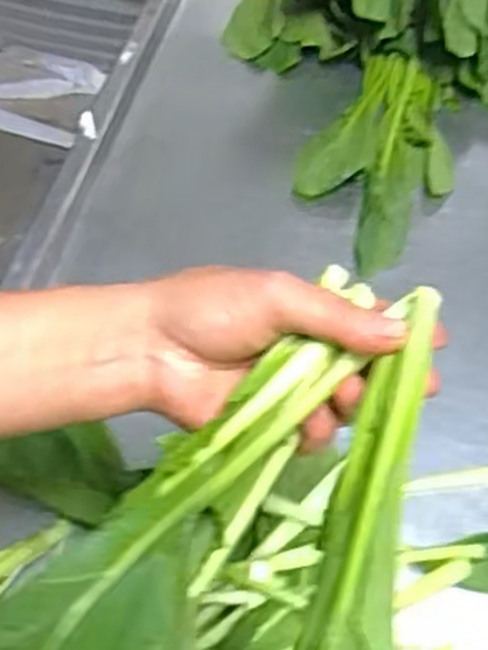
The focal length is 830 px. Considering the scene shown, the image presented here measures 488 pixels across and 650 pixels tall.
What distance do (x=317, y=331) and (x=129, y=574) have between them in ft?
0.43

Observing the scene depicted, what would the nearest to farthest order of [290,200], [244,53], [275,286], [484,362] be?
[275,286], [484,362], [290,200], [244,53]

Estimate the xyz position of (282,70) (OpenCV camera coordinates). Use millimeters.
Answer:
(40, -272, 856)

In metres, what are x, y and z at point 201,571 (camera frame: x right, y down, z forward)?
(-0.017, 0.102, 0.376)

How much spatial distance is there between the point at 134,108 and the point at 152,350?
0.47 meters

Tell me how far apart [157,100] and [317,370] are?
507 mm

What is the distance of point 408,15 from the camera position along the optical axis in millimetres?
840

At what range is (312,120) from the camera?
32.15 inches

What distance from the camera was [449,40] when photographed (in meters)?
0.77

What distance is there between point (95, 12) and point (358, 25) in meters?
1.16

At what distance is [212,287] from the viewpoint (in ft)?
1.24

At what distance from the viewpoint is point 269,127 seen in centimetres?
81.6

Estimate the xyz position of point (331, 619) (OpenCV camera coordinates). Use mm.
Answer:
(29, 93, 286)

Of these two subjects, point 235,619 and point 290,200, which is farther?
point 290,200

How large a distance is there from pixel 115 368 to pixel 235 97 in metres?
0.53

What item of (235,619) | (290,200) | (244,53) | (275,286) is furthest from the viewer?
(244,53)

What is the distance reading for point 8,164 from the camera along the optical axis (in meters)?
1.84

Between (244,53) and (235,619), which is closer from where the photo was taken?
(235,619)

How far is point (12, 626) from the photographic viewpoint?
27.8 cm

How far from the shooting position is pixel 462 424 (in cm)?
64.5

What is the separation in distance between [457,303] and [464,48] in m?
0.26

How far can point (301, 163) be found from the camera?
0.77 meters
